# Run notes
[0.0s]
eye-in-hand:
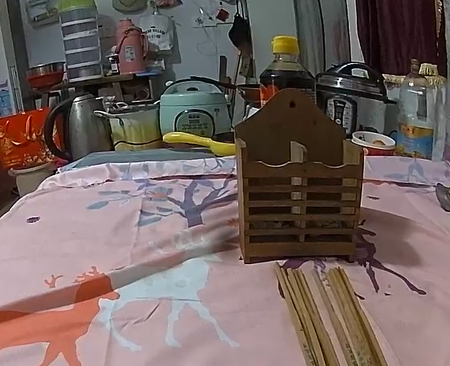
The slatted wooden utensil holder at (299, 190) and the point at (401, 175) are 504 mm apart.
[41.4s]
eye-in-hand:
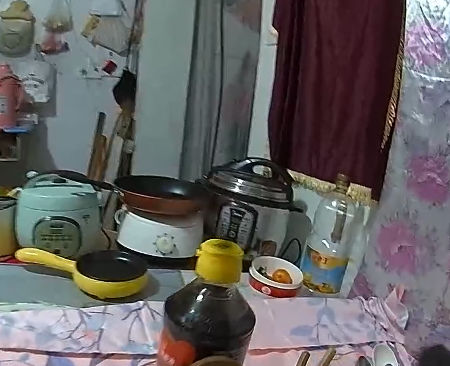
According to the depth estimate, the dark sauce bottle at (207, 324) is 260 mm from the camera.
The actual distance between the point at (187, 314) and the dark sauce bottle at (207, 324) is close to 16 mm.
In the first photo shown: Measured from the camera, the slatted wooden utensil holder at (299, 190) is 420 mm away.
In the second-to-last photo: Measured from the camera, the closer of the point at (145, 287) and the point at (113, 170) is the point at (145, 287).
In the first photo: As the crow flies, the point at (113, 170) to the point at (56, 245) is 320 mm.
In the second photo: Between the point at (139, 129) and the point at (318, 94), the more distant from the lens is the point at (139, 129).
